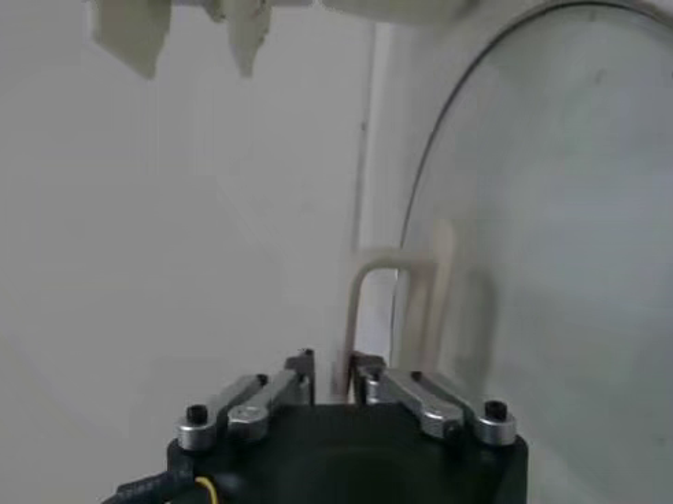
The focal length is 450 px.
Let me know the depth of the spot at (283, 180). (Unit: cm) No need to be exact. Tell me briefly. -> About 57 centimeters.
Let me know the depth of the spot at (237, 438). (Unit: cm) No need to be exact. Tell me briefly. -> About 15 centimeters.
Let me know the depth of the spot at (47, 256). (Unit: cm) No need to be exact. Tell me briefly. -> About 55 centimeters.
Let me know the depth of the spot at (402, 229). (Unit: cm) No need to be exact. Tell me briefly. -> About 38 centimeters.
